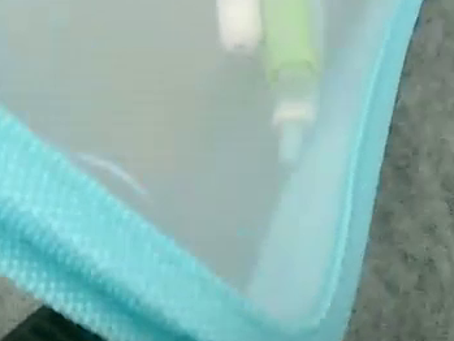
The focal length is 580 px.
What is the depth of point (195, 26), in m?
0.177
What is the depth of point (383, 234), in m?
0.206
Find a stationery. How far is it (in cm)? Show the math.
Position in the image: (288, 30)
Endpoints: (263, 13), (311, 9)
Apparent span = √((311 - 263)² + (13 - 9)²) = 48 px
Actual span ≈ 1.5 cm
Distance from the camera = focal length · actual span / apparent span = 580 · 1.5 / 48 = 18.1 cm
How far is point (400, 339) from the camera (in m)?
0.204
